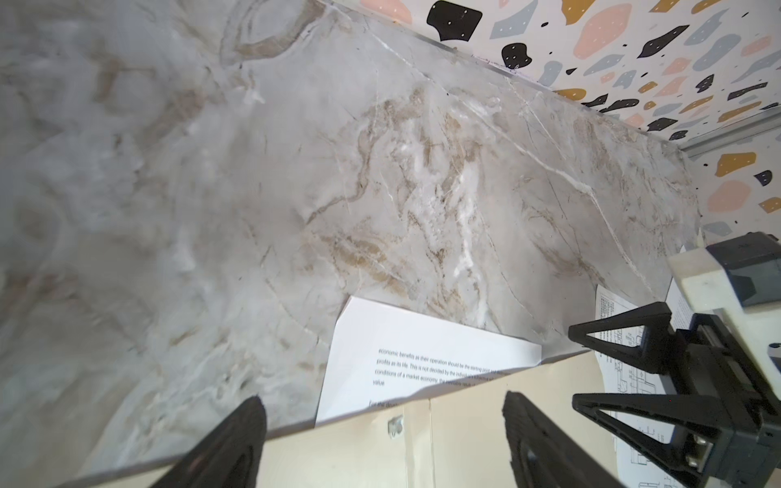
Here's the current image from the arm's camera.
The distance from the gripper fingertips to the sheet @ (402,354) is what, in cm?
10.7cm, roughly.
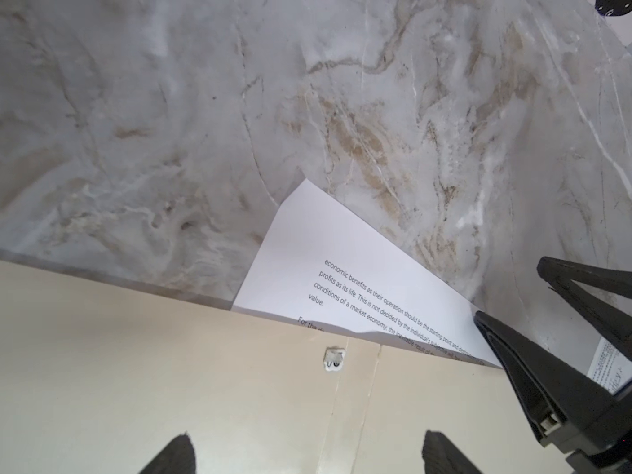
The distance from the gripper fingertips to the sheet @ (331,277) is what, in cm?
8.8cm, roughly.
